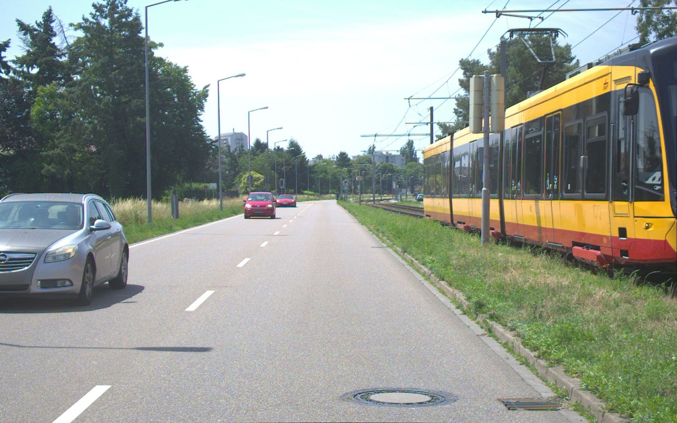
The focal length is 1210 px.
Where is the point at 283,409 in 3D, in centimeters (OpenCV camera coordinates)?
(-38, 144, 863)

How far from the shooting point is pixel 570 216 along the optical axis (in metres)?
21.3

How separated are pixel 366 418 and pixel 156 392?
1.92 meters

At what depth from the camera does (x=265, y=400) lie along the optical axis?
8980 mm

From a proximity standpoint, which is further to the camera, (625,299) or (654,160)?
(654,160)

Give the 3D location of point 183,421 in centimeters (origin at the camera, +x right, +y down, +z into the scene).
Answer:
(-102, 143, 812)

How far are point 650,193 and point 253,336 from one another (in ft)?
21.6

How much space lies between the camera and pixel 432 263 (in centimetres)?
2329

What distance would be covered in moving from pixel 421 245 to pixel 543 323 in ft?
50.4

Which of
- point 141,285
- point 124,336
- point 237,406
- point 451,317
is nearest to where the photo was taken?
point 237,406

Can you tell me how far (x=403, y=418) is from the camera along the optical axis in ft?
27.1

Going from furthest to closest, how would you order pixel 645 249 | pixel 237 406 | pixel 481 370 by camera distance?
pixel 645 249
pixel 481 370
pixel 237 406

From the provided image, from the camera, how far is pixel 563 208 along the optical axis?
71.8 feet

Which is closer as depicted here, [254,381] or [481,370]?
[254,381]

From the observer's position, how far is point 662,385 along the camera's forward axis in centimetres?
805

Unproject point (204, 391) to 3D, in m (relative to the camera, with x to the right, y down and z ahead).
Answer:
(-1.02, 1.42, 9.35)

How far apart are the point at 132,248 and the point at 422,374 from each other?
908 cm

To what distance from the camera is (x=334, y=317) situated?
14945mm

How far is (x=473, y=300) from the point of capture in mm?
16080

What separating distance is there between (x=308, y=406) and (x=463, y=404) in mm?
1161

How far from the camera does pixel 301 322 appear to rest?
14.4 metres

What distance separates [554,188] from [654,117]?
20.7ft
